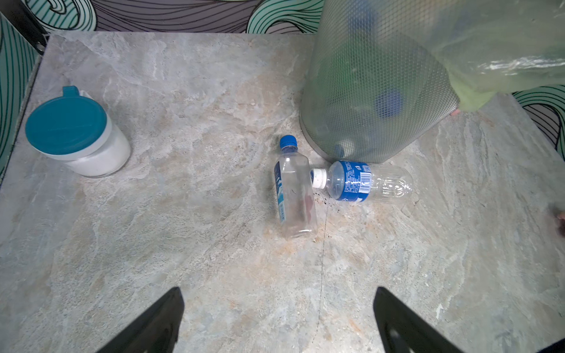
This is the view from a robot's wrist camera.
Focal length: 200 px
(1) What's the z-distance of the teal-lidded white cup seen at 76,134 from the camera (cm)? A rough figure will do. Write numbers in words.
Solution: twenty-five centimetres
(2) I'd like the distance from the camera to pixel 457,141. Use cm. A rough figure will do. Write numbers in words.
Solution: forty-five centimetres
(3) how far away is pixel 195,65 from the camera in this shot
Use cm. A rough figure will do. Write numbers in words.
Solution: forty-three centimetres
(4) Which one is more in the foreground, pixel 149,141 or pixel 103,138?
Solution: pixel 103,138
